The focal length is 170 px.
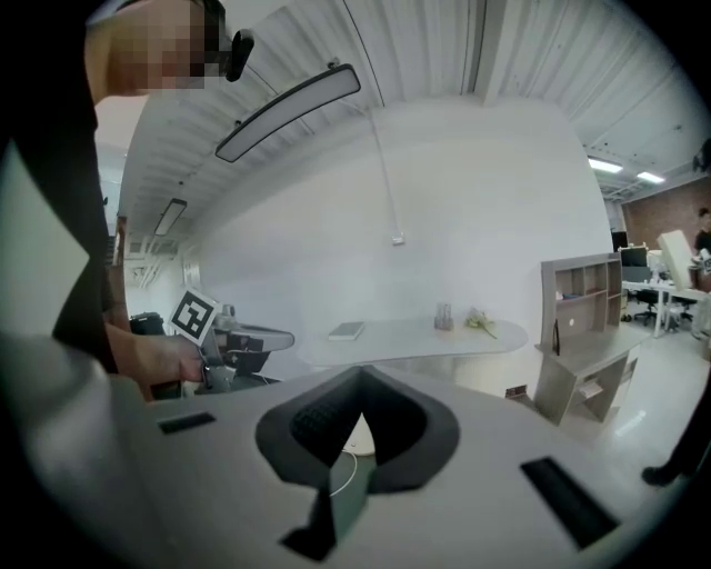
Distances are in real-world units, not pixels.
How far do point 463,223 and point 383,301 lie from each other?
78.0 centimetres

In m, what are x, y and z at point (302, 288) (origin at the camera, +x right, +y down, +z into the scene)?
(-0.494, 0.045, 1.465)

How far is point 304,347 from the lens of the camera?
90.4 cm

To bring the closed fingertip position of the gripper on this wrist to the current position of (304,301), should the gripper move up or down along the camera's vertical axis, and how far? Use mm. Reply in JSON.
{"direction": "down", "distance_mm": 112}

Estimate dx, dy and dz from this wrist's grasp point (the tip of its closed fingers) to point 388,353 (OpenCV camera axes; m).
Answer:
(0.142, 0.256, 0.587)

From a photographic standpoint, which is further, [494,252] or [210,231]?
[210,231]

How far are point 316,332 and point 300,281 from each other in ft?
1.586

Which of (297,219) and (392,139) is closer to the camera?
(392,139)

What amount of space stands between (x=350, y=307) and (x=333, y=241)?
0.544m

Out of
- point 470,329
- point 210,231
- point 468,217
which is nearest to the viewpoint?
point 470,329

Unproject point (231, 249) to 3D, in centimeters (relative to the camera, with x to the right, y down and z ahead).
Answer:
(-164.2, -44.4, 185.9)

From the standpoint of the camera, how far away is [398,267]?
1.153 m

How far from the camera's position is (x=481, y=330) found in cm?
70.3

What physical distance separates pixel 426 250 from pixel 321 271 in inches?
32.81

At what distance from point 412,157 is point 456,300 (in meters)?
1.101

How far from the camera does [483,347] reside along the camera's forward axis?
1.828 ft

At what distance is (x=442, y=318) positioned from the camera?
84.4 centimetres

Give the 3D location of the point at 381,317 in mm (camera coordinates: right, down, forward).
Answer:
(179, 252, 1220)

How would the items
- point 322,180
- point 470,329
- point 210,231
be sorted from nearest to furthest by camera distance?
point 470,329, point 322,180, point 210,231

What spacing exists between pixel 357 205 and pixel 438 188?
612 mm

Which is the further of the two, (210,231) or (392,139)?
(210,231)

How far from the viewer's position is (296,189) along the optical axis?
1433 millimetres

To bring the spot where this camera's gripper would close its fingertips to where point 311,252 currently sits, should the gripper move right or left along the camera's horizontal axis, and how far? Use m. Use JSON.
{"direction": "left", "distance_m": 0.390}

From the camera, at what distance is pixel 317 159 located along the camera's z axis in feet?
4.391

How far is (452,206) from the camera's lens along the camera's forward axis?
99.4 cm

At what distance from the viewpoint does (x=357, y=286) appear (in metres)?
1.273

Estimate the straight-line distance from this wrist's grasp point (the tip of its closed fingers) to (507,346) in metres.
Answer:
0.743
